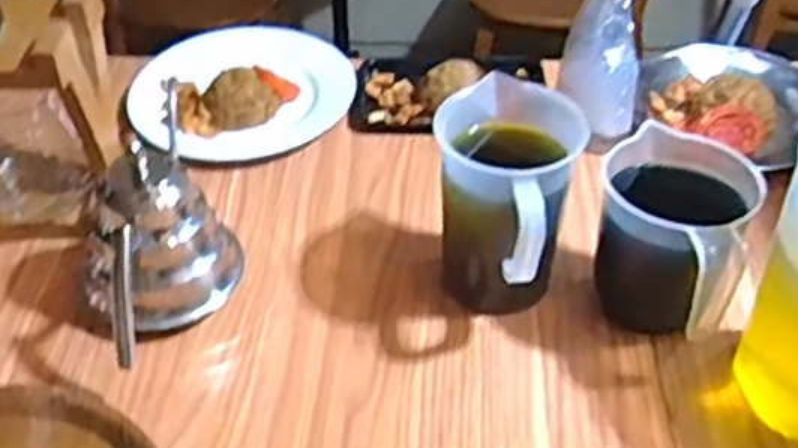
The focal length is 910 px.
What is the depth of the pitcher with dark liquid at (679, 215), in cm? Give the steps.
Edges: (657, 121), (657, 336)
Physical size ≈ 17.6 cm
Size in pixels = 336 - 121 = 215 px
Distance from the camera = focal length × physical size / size in pixels = 910 × 17.6 / 215 = 74.5 cm
